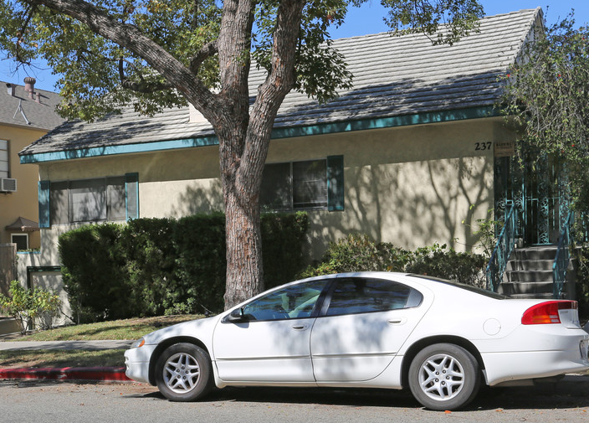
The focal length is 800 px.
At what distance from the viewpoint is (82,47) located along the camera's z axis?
17437 millimetres

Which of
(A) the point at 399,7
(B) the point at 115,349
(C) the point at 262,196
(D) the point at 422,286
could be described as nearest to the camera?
(D) the point at 422,286

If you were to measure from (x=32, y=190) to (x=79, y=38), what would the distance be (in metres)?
12.8

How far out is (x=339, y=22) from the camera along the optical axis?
13.9 metres

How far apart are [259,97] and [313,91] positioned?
8.61 feet

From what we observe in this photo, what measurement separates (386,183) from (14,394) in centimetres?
901

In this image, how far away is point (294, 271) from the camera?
17110 millimetres

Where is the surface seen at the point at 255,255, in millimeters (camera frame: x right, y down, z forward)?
(-555, 621, 11452)

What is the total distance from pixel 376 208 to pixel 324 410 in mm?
8763

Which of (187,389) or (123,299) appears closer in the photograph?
(187,389)

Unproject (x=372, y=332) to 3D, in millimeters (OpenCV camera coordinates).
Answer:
(799, 1231, 8206)

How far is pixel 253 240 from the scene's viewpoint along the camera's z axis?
1147 cm

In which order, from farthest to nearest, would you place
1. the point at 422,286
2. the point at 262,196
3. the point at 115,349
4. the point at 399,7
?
the point at 262,196 > the point at 399,7 > the point at 115,349 > the point at 422,286

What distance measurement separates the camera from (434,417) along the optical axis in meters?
7.69

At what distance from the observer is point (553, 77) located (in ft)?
46.3

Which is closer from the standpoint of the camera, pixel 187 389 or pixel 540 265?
pixel 187 389

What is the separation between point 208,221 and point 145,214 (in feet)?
10.3

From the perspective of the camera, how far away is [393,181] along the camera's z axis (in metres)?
16.6

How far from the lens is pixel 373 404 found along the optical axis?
28.4ft

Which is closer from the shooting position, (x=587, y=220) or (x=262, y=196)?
(x=587, y=220)

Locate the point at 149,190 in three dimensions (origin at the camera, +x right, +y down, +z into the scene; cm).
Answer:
(-353, -51, 1952)

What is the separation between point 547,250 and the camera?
48.7 feet

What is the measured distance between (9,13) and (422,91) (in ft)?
30.9
